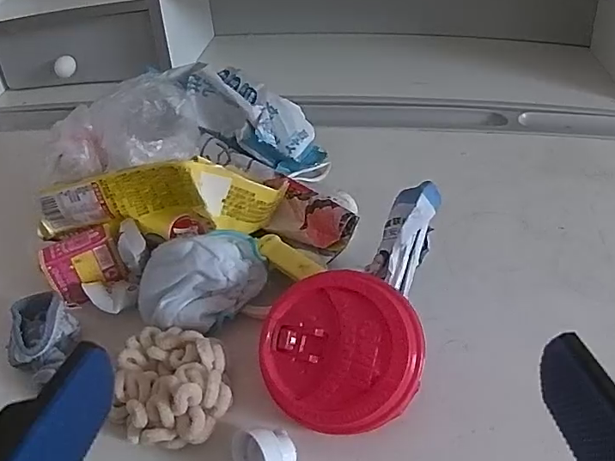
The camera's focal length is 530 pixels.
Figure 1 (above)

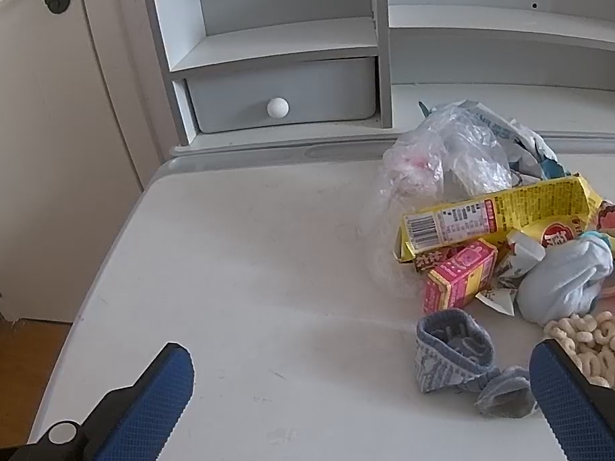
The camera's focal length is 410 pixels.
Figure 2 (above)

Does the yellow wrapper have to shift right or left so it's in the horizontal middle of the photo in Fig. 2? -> left
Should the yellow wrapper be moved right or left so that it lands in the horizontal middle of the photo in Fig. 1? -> right
